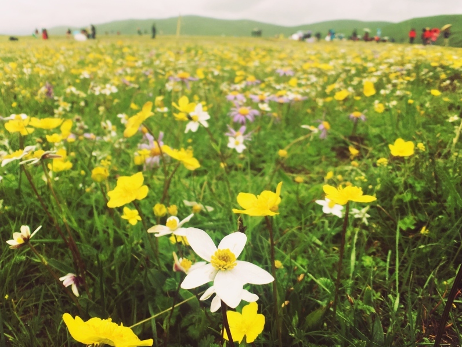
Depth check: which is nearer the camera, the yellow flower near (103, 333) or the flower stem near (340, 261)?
the yellow flower
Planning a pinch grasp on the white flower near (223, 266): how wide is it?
3.9 cm
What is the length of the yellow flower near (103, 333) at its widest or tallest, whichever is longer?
3.6 cm
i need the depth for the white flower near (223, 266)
15.6 cm
